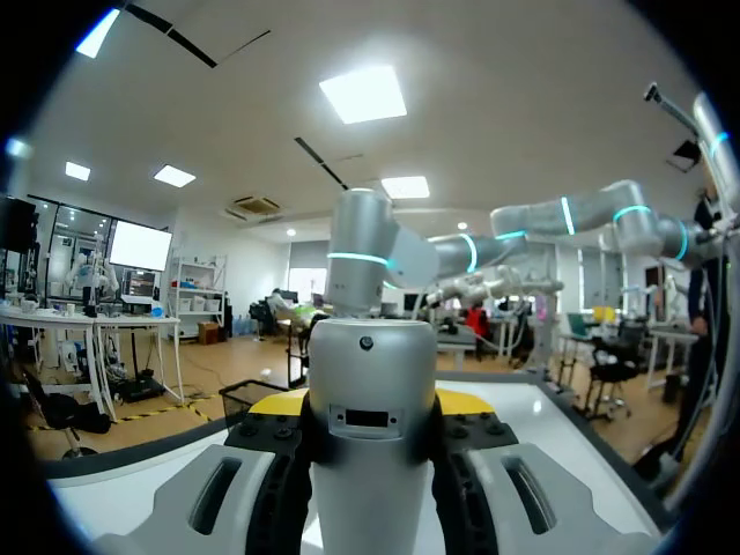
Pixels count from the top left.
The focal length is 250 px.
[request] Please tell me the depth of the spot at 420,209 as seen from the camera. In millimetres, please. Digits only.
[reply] 4015
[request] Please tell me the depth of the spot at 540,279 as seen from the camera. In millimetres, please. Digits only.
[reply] 1750
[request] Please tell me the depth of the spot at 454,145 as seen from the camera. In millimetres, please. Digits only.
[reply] 2237
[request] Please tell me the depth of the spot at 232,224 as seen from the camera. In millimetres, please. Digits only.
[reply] 4595
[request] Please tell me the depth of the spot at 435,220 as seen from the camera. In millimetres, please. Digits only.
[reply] 4343
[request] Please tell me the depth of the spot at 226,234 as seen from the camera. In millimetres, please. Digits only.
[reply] 4468
